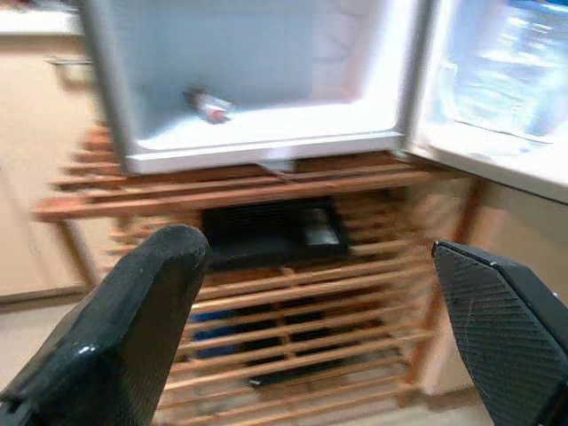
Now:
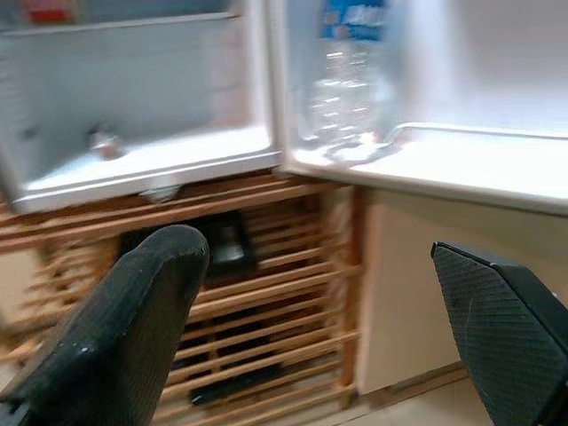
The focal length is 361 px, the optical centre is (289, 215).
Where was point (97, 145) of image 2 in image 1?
[205, 109]
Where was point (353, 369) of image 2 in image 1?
[419, 368]
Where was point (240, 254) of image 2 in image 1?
[333, 238]
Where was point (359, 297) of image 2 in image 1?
hidden
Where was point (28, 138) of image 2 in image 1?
[137, 95]
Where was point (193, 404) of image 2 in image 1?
[250, 387]
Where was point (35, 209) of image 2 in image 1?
[148, 171]
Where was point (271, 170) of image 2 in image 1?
[391, 153]
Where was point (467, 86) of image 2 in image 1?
out of view
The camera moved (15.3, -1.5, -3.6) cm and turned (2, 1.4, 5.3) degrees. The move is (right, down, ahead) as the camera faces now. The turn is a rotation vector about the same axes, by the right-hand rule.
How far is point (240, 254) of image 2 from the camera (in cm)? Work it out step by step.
In image 1: (333, 238)
Lens distortion: small
With the camera's turn undone = (333, 238) rotated by (-2, -1.4, -5.3) degrees = (327, 247)
Shift in x = 327 - 240 = 87 px
Pixels from centre = 327 - 289 = 38 px
Depth = (focal length * move right - pixels from centre * move ahead) / shift = (361 * 15.3 - 38 * (-3.6)) / 87 = (5523.3 - (-136.8)) / 87 = 5660.1 / 87 = 65.1 cm
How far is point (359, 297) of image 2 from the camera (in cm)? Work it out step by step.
In image 1: hidden, so can't triangulate
Depth ≈ 69.9 cm
